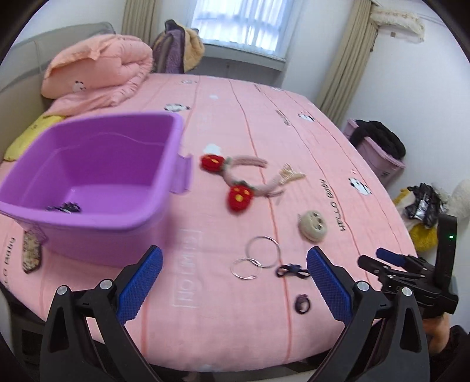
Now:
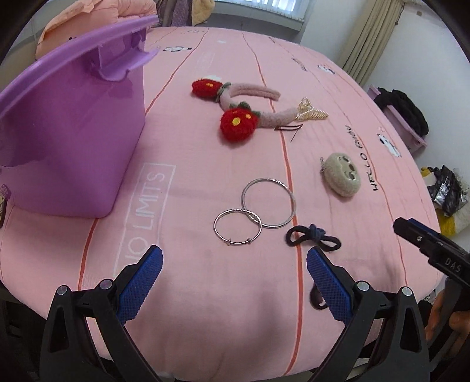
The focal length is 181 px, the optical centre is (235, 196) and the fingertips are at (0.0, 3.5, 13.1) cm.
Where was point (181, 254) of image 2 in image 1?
[215, 288]
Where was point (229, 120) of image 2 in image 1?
[233, 197]
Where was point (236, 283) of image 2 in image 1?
[248, 301]
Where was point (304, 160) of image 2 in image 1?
[286, 219]
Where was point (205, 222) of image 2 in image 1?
[225, 267]
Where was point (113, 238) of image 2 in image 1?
[169, 281]
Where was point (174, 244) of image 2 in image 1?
[208, 282]
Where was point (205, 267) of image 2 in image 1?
[229, 294]
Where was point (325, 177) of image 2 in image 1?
[301, 229]
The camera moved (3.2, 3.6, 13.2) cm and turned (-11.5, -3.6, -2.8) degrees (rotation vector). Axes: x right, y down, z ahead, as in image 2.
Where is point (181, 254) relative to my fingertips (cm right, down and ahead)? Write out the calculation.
Match in image 1: (215, 288)
Lens distortion: large, but it has little effect on this depth
Without the rotation = (215, 288) rotated by (11.5, 3.6, 2.8) degrees = (224, 245)
Shift in x = 224 - 181 = 43 px
Pixels from centre = 224 - 235 = -11 px
Depth = (focal length · move right - pixels from centre · move ahead) / shift = (181 · 3.2 - (-11) · 13.2) / 43 = (579.2 - (-145.2)) / 43 = 724.4 / 43 = 16.8 cm
Right of the camera ≈ -5.3 cm
Down from the camera ≈ 5.8 cm
From the fingertips = (right, down, depth) - fingertips = (-5.3, 5.8, 16.8) - (0.0, 3.5, 13.1) = (-5.3, 2.3, 3.7) cm
Between the fingers? no
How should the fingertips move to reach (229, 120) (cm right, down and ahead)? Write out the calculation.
Match in image 1: (233, 197)
Lens distortion: too large to triangulate
Estimated depth ≈ 24.4 cm
Right of the camera ≈ -0.9 cm
Down from the camera ≈ -11.0 cm
From the fingertips = (right, down, depth) - fingertips = (-0.9, -11.0, 24.4) - (0.0, 3.5, 13.1) = (-0.9, -14.5, 11.3) cm
Between the fingers? no
